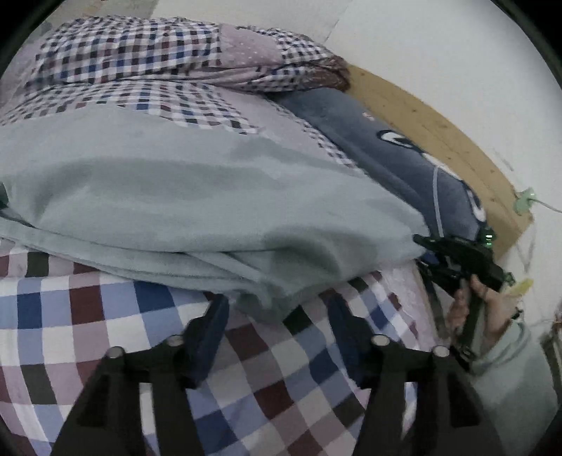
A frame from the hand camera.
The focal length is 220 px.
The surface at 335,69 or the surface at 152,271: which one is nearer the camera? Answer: surface at 152,271
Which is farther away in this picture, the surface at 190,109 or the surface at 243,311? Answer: surface at 190,109
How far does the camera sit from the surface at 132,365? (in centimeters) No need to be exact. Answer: 6
